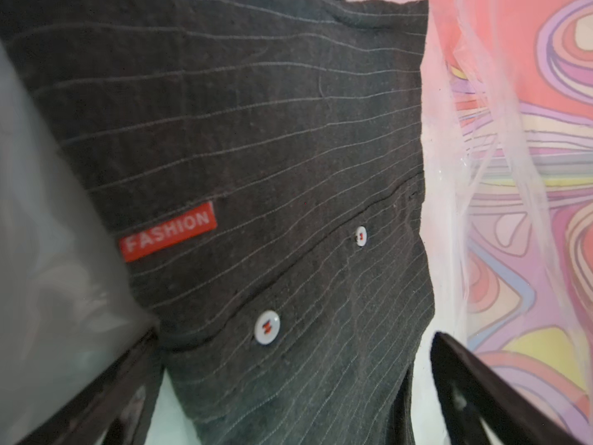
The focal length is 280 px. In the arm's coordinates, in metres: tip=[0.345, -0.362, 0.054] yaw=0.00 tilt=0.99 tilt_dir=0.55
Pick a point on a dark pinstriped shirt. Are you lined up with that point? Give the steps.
Dark pinstriped shirt: pixel (219, 86)
Where the gripper would land if it went straight down: (241, 326)
Error right in the picture ≈ -0.013 m
Error up in the picture ≈ 0.085 m
Picture right, in the arm's axes = (cos(yaw), sin(yaw)) = (cos(0.00), sin(0.00)) = (1.000, 0.000)
Picture up, in the arm's axes = (-sin(yaw), cos(yaw)) = (0.000, 1.000)
Move = error right × picture right + error up × picture up = -0.013 × (1.000, 0.000) + 0.085 × (0.000, 1.000) = (-0.013, 0.085) m
Target = tip + move = (0.345, -0.362) + (-0.013, 0.085) = (0.332, -0.277) m
Length of the move = √((-0.013)² + 0.085²) = 0.086 m
Lined up (within 0.02 m)? 0.086 ≥ 0.02, so no
